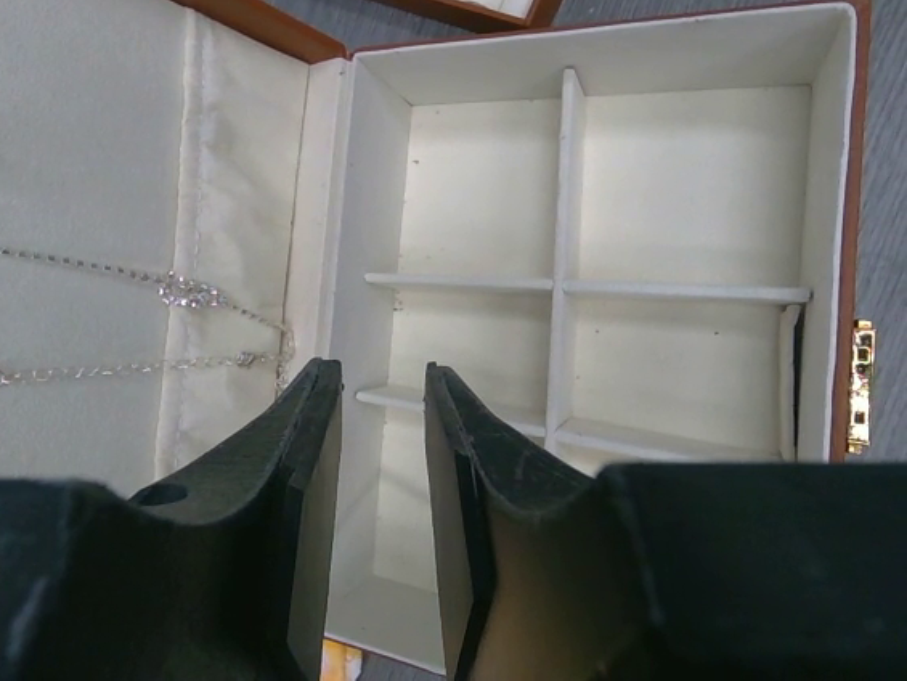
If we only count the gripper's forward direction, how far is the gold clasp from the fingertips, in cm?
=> Roughly 1.6 cm.
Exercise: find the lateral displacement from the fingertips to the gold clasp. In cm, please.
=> 13.7 cm to the right.
